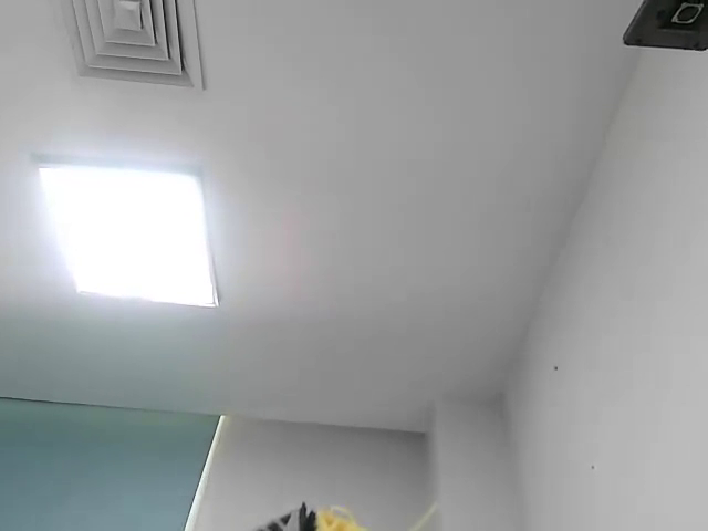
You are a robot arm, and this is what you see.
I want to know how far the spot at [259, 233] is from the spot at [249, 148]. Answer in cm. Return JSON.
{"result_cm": 19.7}
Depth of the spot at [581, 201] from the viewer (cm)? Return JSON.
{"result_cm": 97.5}
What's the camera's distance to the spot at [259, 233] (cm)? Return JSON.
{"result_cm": 108.8}
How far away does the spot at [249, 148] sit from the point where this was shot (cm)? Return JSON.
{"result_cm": 97.1}
